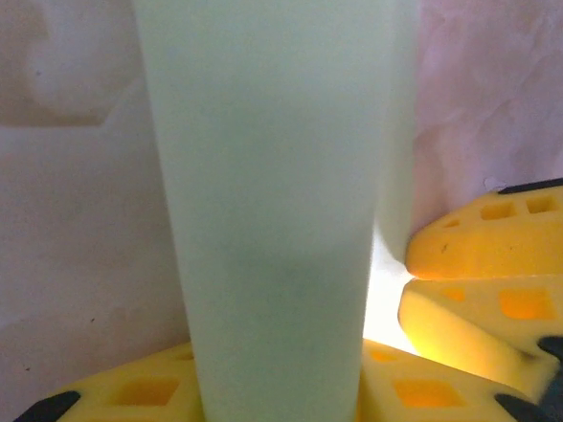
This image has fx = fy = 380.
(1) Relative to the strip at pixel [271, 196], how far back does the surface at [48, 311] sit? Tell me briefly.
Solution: 0.023 m farther.
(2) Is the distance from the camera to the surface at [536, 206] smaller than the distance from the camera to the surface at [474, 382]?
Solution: no
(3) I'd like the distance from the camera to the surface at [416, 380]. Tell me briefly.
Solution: It's 0.070 m away.
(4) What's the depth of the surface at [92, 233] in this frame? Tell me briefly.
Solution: It's about 0.072 m away.
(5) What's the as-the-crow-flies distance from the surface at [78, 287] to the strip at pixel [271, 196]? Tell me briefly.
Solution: ~0.048 m
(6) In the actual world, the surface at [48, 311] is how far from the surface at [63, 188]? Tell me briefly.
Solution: Best guess: 0.024 m.
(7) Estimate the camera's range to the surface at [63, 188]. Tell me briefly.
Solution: The camera is 0.067 m from the surface at [63, 188].
